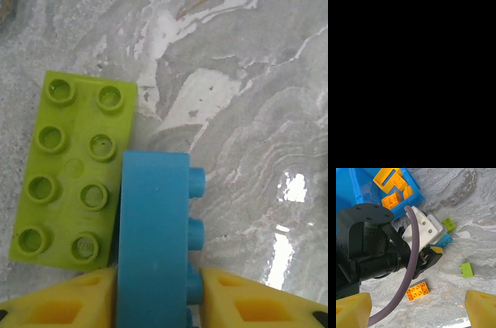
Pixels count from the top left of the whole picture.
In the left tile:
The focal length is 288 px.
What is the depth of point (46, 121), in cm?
9.3
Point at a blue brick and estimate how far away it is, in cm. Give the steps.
Pixel: (155, 241)
Edges: (118, 250), (188, 252)
Size in pixels = √((188 - 118)² + (252 - 250)²) = 70 px
Physical size ≈ 1.9 cm
Depth = focal length · physical size / size in pixels = 288 · 1.9 / 70 = 7.8 cm
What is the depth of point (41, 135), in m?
0.091
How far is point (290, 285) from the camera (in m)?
0.110
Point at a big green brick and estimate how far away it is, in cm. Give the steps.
Pixel: (75, 187)
Edges: (57, 266), (90, 77)
Size in pixels = √((90 - 57)² + (266 - 77)²) = 192 px
Physical size ≈ 6.2 cm
Depth = focal length · physical size / size in pixels = 288 · 6.2 / 192 = 9.3 cm
